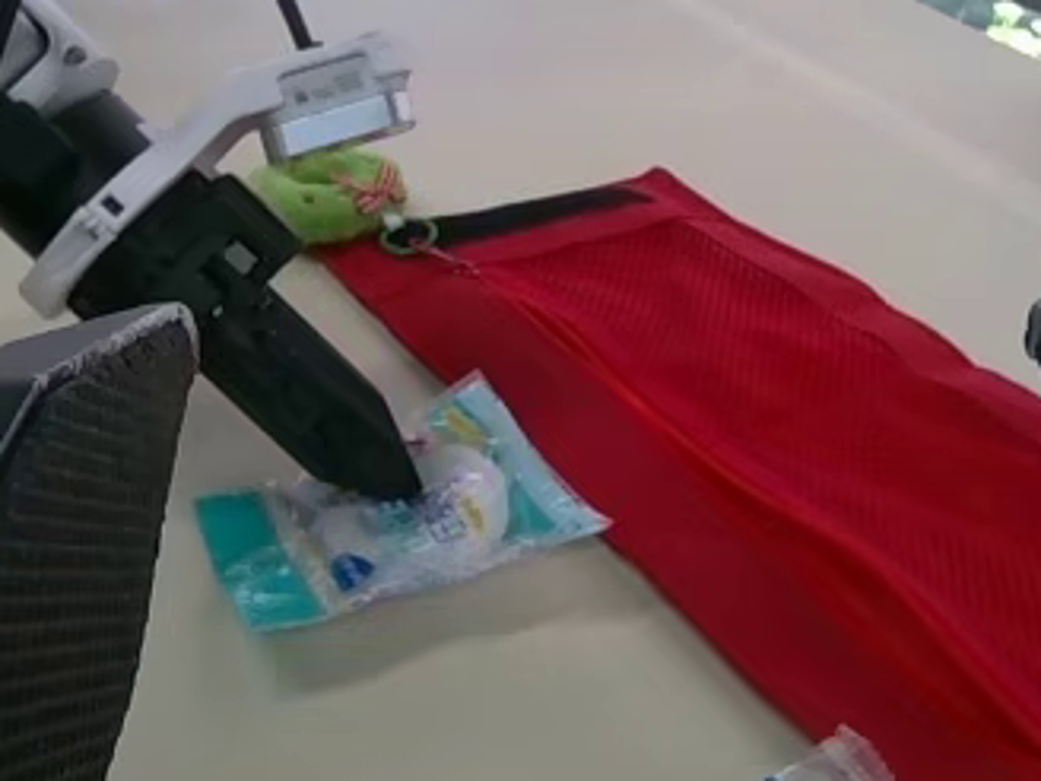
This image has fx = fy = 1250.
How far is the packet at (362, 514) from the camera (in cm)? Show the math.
Real size ≈ 9.9 cm
Opposite edges: (213, 568), (538, 452)
Size in pixels = √((538 - 213)² + (568 - 452)²) = 345 px
Distance from the camera = focal length × real size / size in pixels = 1250 × 9.9 / 345 = 35.9 cm
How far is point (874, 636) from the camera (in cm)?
31.6
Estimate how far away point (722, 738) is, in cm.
29.6
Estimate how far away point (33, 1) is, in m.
0.328
